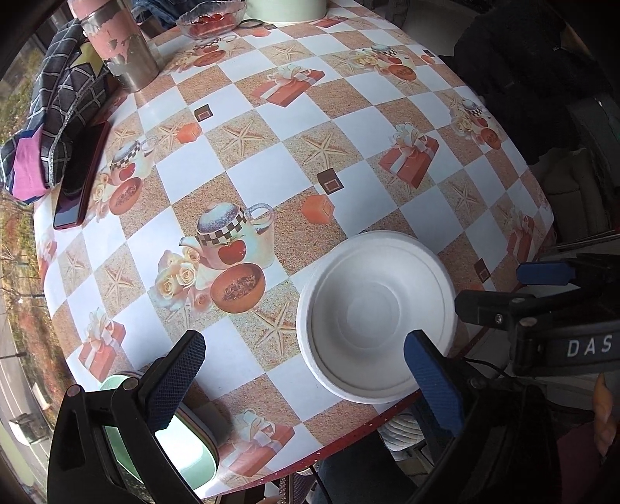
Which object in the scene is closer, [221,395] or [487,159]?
[221,395]

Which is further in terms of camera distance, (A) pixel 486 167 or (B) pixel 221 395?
(A) pixel 486 167

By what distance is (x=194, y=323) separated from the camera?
0.661 feet

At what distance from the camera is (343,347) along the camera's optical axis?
7.82 inches

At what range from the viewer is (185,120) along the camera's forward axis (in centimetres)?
22.4

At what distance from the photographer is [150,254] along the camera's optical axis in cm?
20.5

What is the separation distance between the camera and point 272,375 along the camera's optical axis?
0.201 m

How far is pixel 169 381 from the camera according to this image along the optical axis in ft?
0.241

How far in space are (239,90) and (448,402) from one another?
1.125 feet

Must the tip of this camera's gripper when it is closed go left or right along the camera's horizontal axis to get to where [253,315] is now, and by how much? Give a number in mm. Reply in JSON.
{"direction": "left", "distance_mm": 45}

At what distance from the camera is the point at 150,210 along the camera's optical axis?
0.209 meters

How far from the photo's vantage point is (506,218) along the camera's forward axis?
0.238 meters

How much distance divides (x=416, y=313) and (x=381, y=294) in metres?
0.038

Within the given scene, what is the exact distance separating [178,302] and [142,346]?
6.7cm

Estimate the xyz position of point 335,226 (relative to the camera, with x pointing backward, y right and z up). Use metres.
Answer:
(-0.221, 0.029, 0.035)

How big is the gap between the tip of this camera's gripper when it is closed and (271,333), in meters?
0.086

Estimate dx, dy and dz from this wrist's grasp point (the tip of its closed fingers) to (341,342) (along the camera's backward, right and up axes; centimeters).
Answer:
(-7.0, 3.3, -3.4)

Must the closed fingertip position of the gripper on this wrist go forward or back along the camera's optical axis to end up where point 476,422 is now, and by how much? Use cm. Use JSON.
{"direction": "back", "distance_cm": 8.5}

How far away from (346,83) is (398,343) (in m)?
0.319

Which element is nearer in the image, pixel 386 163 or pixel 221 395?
pixel 221 395

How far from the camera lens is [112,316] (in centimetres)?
19.4

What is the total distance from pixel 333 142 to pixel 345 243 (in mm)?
131

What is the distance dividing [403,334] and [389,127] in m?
0.232

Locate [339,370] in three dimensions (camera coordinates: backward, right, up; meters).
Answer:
(-0.171, 0.027, -0.083)

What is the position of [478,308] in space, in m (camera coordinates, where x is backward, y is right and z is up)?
(-0.097, 0.089, -0.023)
